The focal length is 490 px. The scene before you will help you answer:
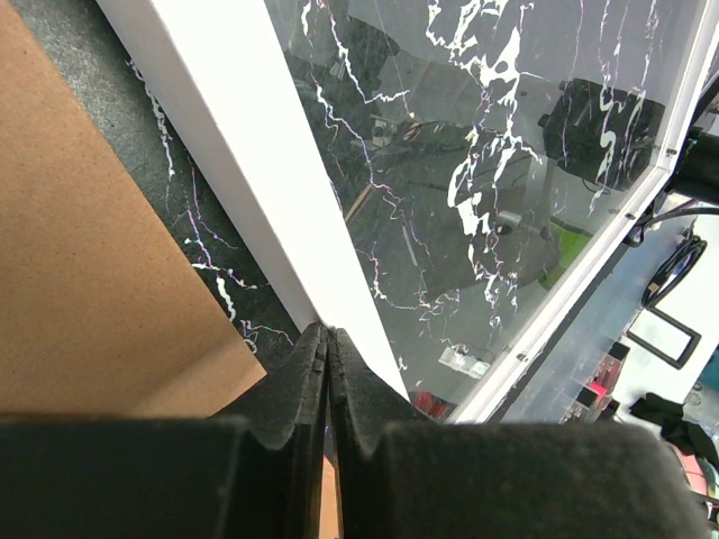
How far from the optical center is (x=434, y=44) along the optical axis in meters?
0.162

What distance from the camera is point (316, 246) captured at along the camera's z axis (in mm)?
128

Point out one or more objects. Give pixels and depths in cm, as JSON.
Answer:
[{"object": "board", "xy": [0, 202], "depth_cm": 8.7}]

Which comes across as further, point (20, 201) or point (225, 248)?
point (225, 248)

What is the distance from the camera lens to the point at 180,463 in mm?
31

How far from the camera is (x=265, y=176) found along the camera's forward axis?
110 millimetres

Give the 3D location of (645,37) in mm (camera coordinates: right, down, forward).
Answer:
(175, -142, 304)

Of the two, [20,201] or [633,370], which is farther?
[633,370]

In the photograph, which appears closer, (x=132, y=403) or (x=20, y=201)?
(x=20, y=201)

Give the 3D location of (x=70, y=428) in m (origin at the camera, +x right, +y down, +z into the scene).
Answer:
(-0.020, 0.011, 0.032)

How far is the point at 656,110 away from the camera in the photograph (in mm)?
380

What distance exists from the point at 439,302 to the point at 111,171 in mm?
186

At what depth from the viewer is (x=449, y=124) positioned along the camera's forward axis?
19.0 centimetres

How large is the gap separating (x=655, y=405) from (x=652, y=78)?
7.335 feet

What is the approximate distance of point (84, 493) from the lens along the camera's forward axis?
29 millimetres

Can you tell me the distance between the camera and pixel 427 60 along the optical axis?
0.535 feet

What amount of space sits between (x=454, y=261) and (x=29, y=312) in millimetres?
188

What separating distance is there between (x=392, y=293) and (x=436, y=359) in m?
0.086
